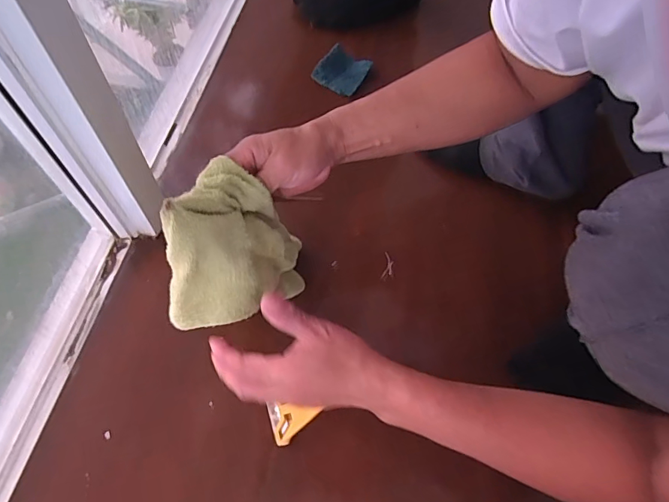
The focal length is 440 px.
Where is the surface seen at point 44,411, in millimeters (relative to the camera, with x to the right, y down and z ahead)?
(-307, 170, 440)

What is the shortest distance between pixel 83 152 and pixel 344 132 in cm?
25.7

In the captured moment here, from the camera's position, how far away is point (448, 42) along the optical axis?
1.079 meters

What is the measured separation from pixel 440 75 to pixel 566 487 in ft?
1.072

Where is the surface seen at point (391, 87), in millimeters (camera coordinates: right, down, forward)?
(50, -146, 398)

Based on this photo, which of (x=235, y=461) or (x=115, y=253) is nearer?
(x=235, y=461)

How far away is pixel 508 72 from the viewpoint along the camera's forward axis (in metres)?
0.387

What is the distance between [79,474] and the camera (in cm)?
41.7

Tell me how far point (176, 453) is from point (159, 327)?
0.135 metres

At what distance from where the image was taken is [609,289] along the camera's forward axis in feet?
0.744

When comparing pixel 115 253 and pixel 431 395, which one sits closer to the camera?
pixel 431 395

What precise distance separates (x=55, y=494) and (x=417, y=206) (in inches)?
20.86

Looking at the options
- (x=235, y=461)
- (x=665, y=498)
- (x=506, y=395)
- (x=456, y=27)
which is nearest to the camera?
(x=665, y=498)

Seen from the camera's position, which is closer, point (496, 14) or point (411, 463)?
point (496, 14)

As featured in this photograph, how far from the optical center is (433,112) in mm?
393

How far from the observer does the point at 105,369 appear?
458 mm

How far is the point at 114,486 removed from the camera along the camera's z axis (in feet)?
1.382

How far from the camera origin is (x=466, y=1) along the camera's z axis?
1030 mm

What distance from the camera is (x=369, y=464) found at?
46.5cm

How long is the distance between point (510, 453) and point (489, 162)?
1.259 ft

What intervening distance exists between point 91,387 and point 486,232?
52.0cm

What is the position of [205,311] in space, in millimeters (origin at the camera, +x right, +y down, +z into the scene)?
(-113, 52, 374)

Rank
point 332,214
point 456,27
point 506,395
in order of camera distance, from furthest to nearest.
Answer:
1. point 456,27
2. point 332,214
3. point 506,395
